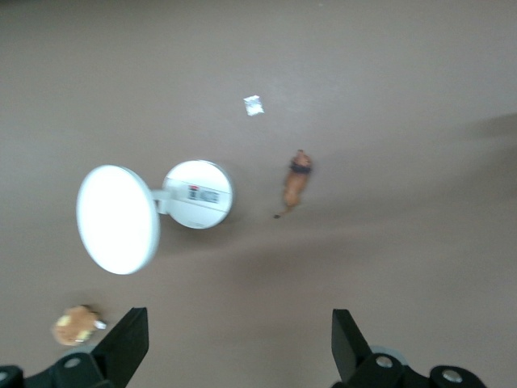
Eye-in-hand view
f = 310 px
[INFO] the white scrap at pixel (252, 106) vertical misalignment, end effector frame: 0.184 m up
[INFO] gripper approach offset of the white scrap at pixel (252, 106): 0.387 m
